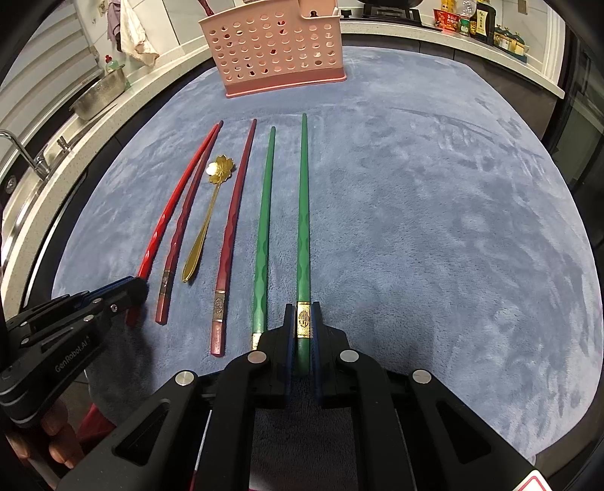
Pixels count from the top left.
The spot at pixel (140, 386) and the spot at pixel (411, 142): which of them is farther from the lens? The spot at pixel (411, 142).
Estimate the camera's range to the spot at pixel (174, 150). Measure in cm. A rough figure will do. Approx. 24 cm.
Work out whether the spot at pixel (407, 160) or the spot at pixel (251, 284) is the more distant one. The spot at pixel (407, 160).
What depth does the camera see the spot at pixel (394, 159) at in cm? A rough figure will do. Approx. 17 cm.
